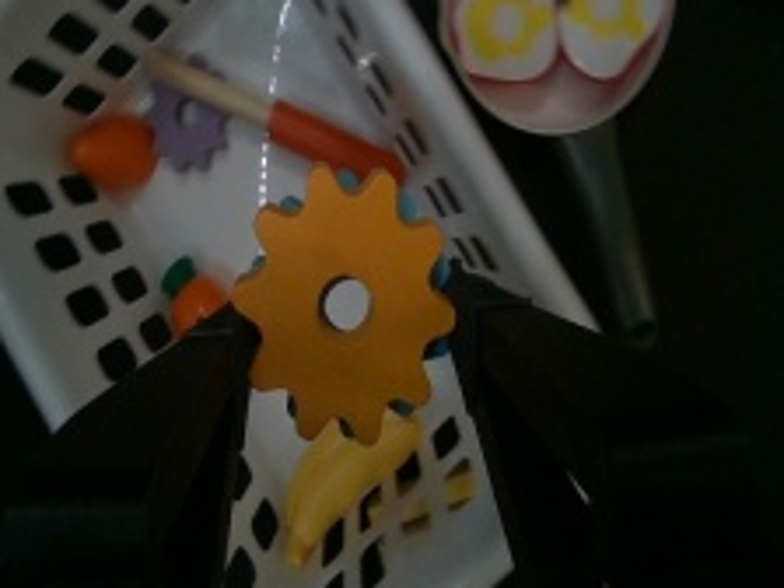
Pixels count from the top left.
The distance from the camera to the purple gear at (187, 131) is 33.5 centimeters.
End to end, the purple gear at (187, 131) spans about 4.6 centimeters.
